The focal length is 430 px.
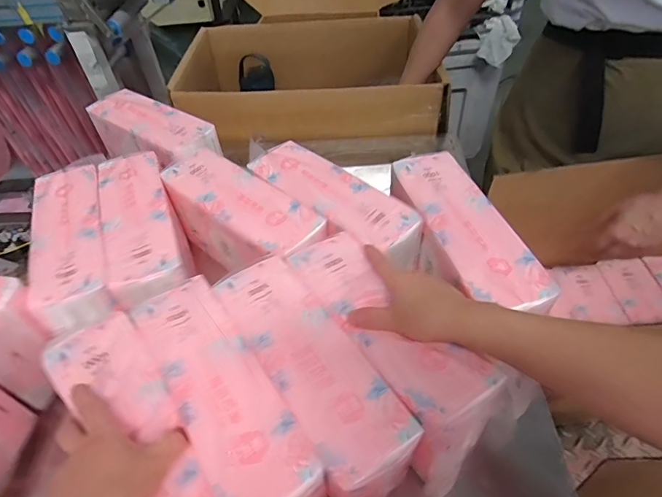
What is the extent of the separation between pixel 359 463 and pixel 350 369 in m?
0.082

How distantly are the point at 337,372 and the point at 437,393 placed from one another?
0.091 metres

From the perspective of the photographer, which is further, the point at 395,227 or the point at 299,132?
the point at 299,132

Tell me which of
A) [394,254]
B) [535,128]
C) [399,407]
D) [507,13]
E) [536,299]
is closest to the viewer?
[399,407]

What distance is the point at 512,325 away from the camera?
1.160 feet

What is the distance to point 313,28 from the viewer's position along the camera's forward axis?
107.4 cm

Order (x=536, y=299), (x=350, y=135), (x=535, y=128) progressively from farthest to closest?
(x=350, y=135), (x=535, y=128), (x=536, y=299)

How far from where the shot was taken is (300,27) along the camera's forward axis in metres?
1.075

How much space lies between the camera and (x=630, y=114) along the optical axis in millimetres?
651

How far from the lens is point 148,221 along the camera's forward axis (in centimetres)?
54.5

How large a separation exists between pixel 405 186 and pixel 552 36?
15.72 inches

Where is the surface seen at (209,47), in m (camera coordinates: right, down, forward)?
(-0.306, -0.506, 1.071)

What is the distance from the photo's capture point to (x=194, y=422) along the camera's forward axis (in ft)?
1.242

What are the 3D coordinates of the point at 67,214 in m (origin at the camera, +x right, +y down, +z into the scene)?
(-0.356, -0.045, 0.568)

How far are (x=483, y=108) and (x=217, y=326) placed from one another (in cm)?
173.5

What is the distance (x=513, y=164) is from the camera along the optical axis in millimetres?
808

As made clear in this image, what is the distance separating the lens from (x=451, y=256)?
0.488 meters

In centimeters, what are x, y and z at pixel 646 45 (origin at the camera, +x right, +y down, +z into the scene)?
(42.6, -27.4, 59.4)

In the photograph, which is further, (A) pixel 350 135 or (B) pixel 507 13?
(B) pixel 507 13

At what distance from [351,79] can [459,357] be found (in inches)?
36.91

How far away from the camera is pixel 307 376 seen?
399 mm

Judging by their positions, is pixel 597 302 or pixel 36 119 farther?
pixel 36 119

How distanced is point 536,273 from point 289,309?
26.4 cm
